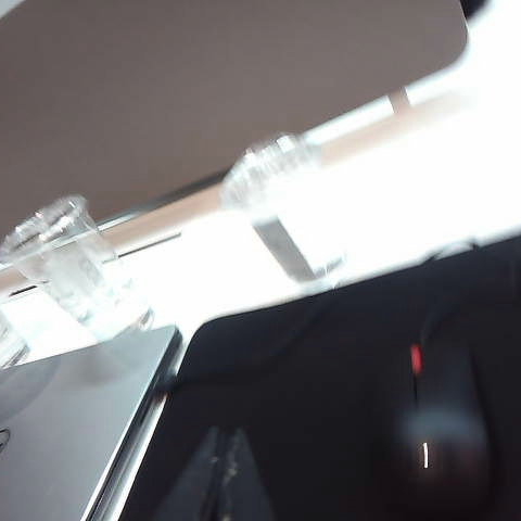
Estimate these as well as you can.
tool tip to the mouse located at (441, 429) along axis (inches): 4.0
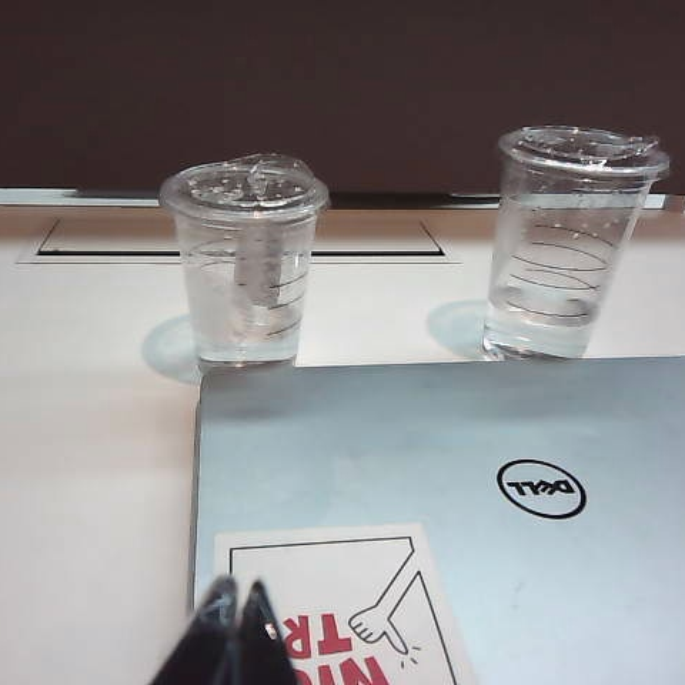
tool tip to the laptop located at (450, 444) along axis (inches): 8.2
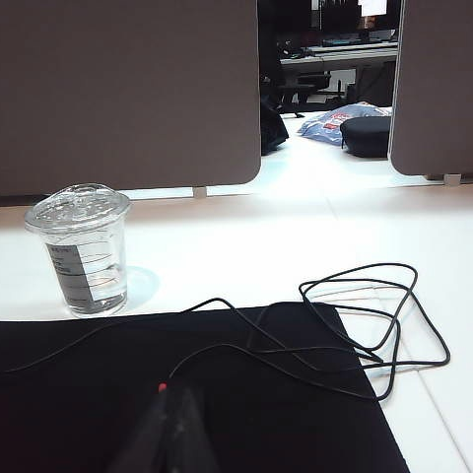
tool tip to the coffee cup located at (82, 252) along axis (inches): 10.7
